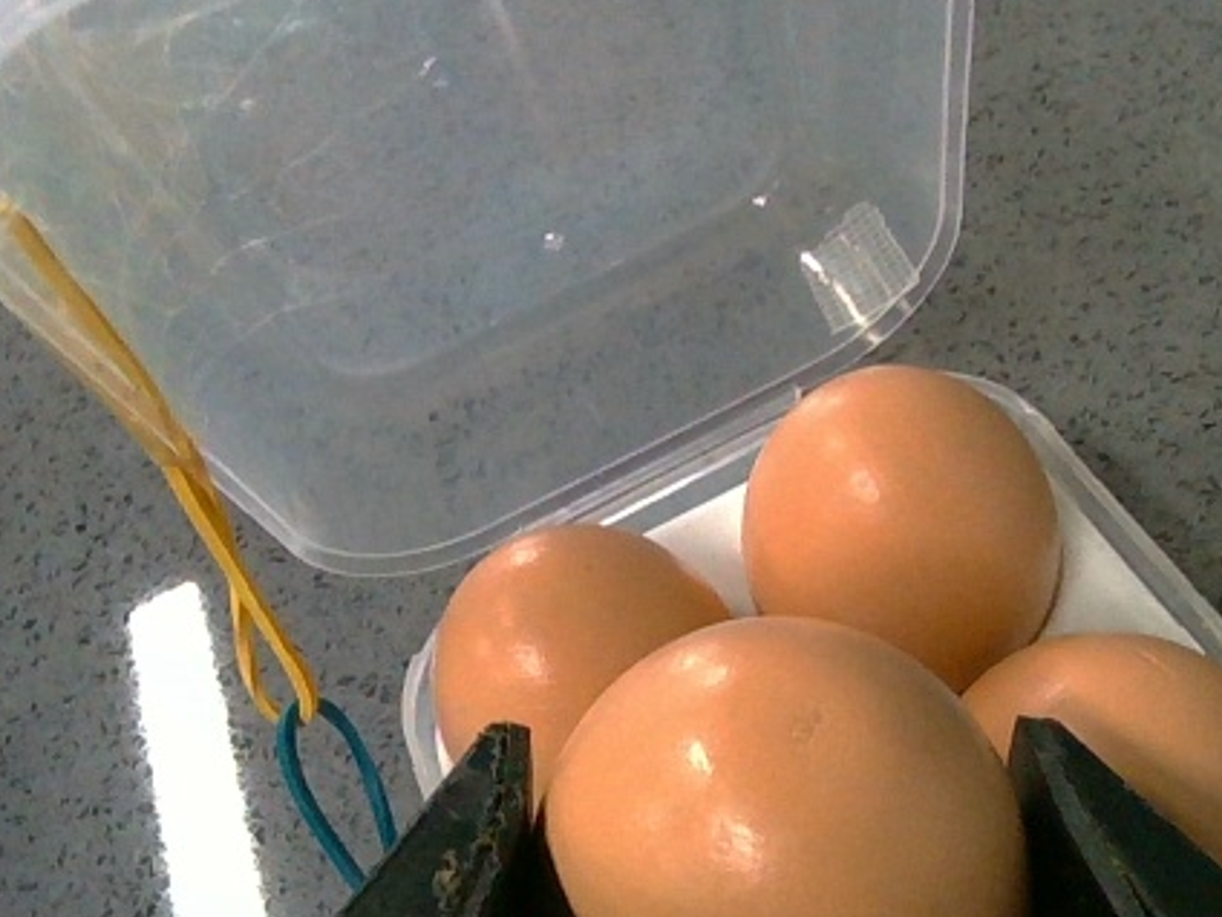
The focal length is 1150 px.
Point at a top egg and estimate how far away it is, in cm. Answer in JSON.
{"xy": [900, 511], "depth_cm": 13.9}
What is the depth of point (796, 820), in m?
0.082
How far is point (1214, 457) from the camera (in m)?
0.196
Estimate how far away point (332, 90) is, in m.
0.141
